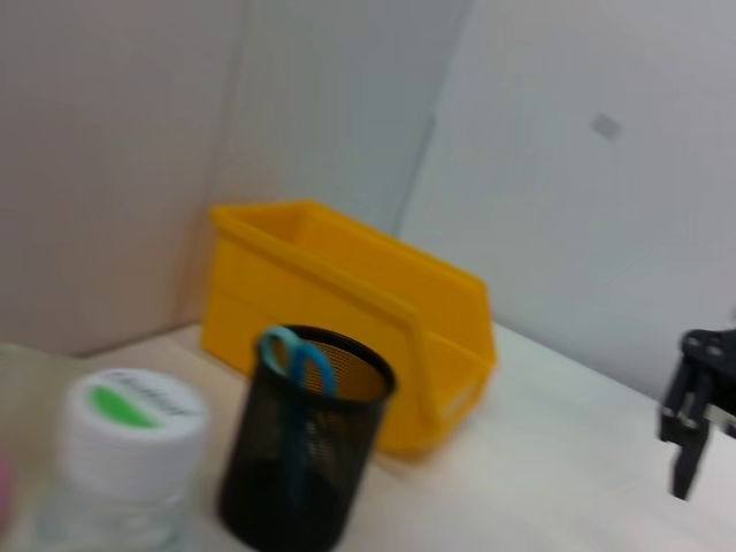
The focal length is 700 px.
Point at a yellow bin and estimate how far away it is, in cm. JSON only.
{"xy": [294, 263], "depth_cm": 50.5}
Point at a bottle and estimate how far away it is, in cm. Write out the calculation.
Position in the image: (133, 424)
Edge pixels: (59, 457), (194, 473)
Apparent span = √((194 - 59)² + (473 - 457)²) = 136 px
Actual span ≈ 3.1 cm
Distance = focal length · actual span / apparent span = 700 · 3.1 / 136 = 16.0 cm
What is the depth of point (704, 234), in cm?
78.5
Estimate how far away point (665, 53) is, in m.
0.771
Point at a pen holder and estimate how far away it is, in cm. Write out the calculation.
Position in the image: (303, 447)
Edge pixels: (241, 420), (364, 466)
Apparent span = √((364 - 241)² + (466 - 420)²) = 131 px
Actual span ≈ 7.2 cm
Distance = focal length · actual span / apparent span = 700 · 7.2 / 131 = 38.5 cm
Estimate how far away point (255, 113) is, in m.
0.570
